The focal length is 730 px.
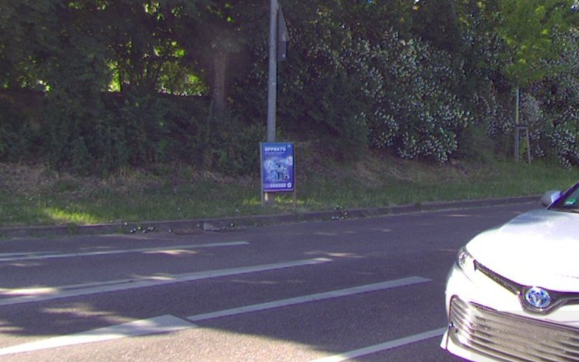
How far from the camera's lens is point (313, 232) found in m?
11.3

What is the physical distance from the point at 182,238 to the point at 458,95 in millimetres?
14589

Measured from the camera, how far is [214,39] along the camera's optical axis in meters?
14.9

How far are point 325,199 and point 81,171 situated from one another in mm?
4799

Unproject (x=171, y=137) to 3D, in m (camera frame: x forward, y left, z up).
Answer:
(15.90, 2.59, 0.91)

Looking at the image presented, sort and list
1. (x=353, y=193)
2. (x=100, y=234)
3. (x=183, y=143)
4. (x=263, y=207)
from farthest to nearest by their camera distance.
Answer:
(x=183, y=143) → (x=353, y=193) → (x=263, y=207) → (x=100, y=234)

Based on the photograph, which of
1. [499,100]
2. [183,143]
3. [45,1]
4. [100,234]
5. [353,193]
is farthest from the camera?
[499,100]

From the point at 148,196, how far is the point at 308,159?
5.30m

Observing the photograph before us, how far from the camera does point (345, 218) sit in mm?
13238

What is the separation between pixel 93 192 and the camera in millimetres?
13490

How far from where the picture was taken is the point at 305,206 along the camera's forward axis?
13.4m

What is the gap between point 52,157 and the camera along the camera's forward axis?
14.1 metres

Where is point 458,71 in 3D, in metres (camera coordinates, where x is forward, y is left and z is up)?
(22.73, -5.31, 3.29)

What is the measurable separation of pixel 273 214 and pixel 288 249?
3239mm

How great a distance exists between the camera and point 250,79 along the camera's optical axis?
62.5ft

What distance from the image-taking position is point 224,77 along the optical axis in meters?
16.6

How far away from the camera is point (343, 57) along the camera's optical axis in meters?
21.7

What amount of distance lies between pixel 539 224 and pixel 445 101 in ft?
59.2

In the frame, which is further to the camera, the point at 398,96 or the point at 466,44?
the point at 466,44

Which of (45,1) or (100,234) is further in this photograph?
(45,1)

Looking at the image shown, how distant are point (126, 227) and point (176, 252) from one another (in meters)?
2.33

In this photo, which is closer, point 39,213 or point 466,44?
point 39,213

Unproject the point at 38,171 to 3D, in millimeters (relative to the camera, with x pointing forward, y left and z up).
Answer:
(13833, 4759, 172)
